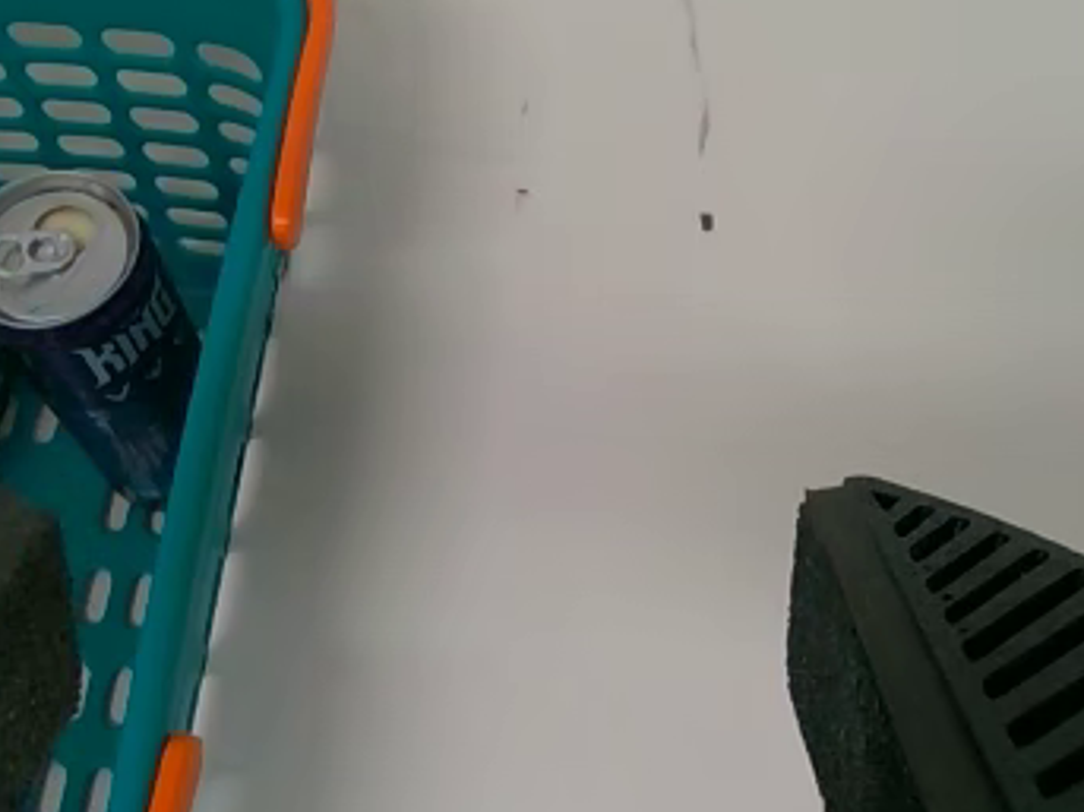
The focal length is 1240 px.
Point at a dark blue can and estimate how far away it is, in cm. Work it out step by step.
Location: (61, 276)
Opposite edges: (37, 381), (165, 272)
Size in the image = sqrt((165 - 37)^2 + (381 - 272)^2) = 168 px
Real size ≈ 5.1 cm
Depth = focal length * real size / size in the image = 1240 * 5.1 / 168 = 37.6 cm
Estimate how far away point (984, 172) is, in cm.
39.2
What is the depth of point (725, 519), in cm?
34.5
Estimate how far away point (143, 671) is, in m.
0.261
